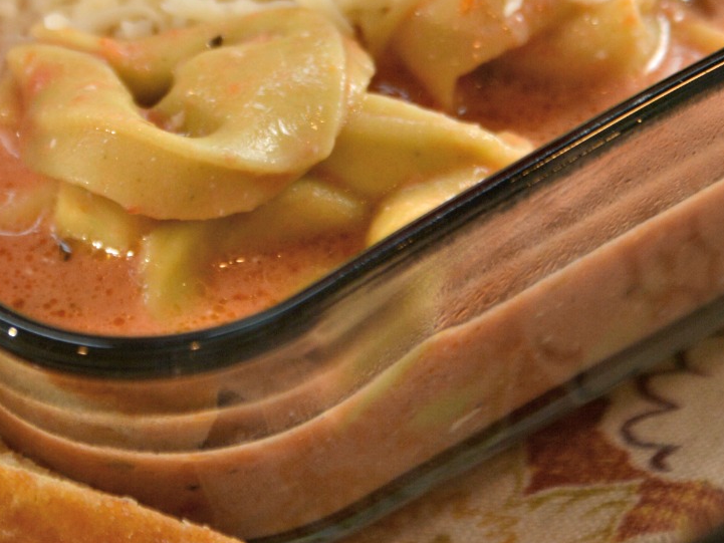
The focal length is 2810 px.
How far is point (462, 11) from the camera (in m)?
0.324
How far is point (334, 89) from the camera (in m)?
0.311
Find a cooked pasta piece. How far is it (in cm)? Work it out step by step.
Pixel: (192, 120)
Opposite edges: (14, 133), (348, 96)
Span in pixels = √((348 − 14)² + (133 − 96)²) = 336 px
True span ≈ 3.7 cm
Depth = focal length × true span ÷ span in pixels = 2810 × 3.7 ÷ 336 = 30.9 cm
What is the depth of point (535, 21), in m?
0.324
